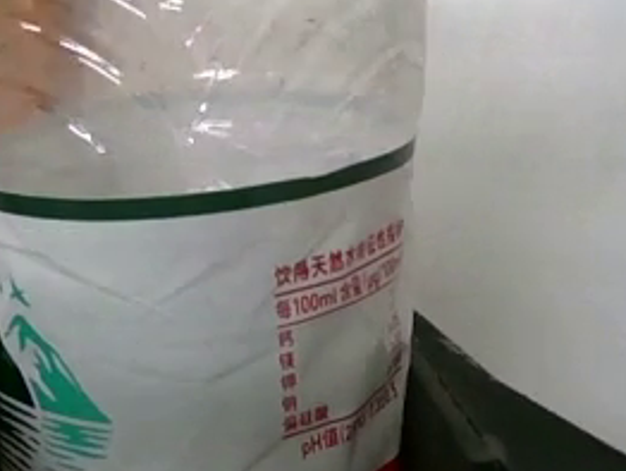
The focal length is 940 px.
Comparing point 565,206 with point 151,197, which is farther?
point 565,206

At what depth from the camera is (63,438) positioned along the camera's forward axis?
0.099 metres

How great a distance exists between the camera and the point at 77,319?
0.309 ft

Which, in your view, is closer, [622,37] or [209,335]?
[209,335]

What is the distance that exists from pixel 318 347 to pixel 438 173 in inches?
8.63

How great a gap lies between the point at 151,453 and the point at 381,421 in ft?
0.089

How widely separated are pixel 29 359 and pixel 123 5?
3.9cm

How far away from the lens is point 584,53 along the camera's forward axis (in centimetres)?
30.3

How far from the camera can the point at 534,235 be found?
305mm

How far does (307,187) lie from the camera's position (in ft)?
0.307

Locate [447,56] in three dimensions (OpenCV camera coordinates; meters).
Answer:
(0.044, -0.059, 0.311)

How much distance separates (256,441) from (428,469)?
20 mm

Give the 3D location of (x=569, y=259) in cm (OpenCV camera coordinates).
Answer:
(8.1, 0.8, 30.3)

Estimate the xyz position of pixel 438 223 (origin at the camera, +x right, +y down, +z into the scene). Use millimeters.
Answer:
(41, -4, 311)

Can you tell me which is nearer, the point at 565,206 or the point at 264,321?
the point at 264,321

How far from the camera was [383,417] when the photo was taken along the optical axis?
0.109 metres

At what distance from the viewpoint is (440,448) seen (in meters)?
0.099

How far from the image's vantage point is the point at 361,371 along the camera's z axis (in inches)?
4.07

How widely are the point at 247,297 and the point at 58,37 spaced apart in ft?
0.109

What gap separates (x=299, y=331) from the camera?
9.7 cm
